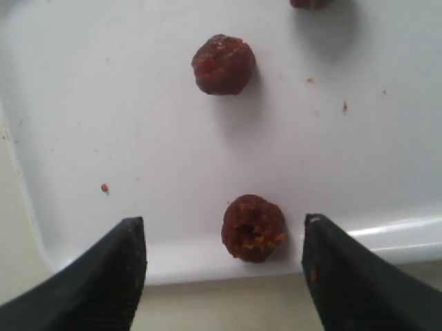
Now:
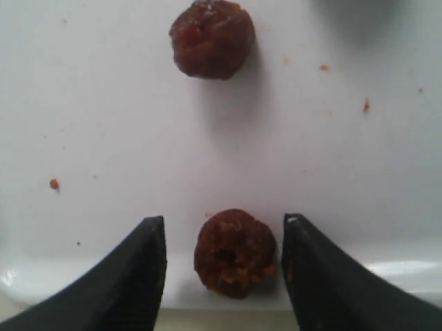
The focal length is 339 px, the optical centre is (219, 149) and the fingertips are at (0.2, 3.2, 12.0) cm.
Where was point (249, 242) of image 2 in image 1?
[263, 217]
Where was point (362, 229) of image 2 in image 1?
[352, 203]
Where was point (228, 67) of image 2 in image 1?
[237, 85]
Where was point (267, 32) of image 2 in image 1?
[264, 56]
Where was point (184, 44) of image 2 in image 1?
[203, 71]
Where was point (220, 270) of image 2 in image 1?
[242, 240]
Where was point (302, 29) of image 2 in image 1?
[290, 52]
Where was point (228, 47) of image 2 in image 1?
[236, 71]
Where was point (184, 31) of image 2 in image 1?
[203, 62]
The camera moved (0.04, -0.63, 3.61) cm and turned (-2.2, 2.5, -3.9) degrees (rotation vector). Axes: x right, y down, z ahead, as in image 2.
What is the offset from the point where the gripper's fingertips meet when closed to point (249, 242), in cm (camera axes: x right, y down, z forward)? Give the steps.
Same point in image 1: (263, 217)
Lens distortion: small
Corrected for the turn = (263, 217) rotated by (2.2, -2.5, 3.9) degrees = (244, 206)
Disparity in y = 206 - 242 = -36 px
Pixels from centre = 206 - 149 = 57 px
Depth = (focal length * move down - pixels from centre * move ahead) / disparity = (339 * (-0.63) - 57 * 3.61) / (-36) = (-213.57 - 205.77) / (-36) = -419.34 / (-36) = 11.6 cm
Right of the camera = (x - centre x) * depth / focal length = (249 - 219) * 11.6 / 339 = 1.0 cm
Down from the camera = (y - centre y) * depth / focal length = (242 - 149) * 11.6 / 339 = 3.2 cm
From the fingertips = (right, down, depth) - fingertips = (1.0, 3.2, 11.6) - (0.2, 3.2, 12.0) = (0.8, 0.0, -0.4) cm
If I closed now, would that point be between the fingertips? yes
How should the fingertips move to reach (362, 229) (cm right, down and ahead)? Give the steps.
Same point in image 1: (352, 203)
Lens distortion: small
Corrected for the turn = (352, 203) rotated by (2.2, -2.5, 3.9) degrees = (331, 197)
Disparity in y = 197 - 229 = -32 px
Pixels from centre = 197 - 149 = 48 px
Depth = (focal length * move down - pixels from centre * move ahead) / disparity = (339 * (-0.63) - 48 * 3.61) / (-32) = (-213.57 - 173.28) / (-32) = -386.85 / (-32) = 12.1 cm
Right of the camera = (x - centre x) * depth / focal length = (362 - 219) * 12.1 / 339 = 5.1 cm
Down from the camera = (y - centre y) * depth / focal length = (229 - 149) * 12.1 / 339 = 2.9 cm
From the fingertips = (right, down, depth) - fingertips = (5.1, 2.9, 12.1) - (0.2, 3.2, 12.0) = (4.9, -0.3, 0.1) cm
If I closed now, would that point be between the fingertips? maybe
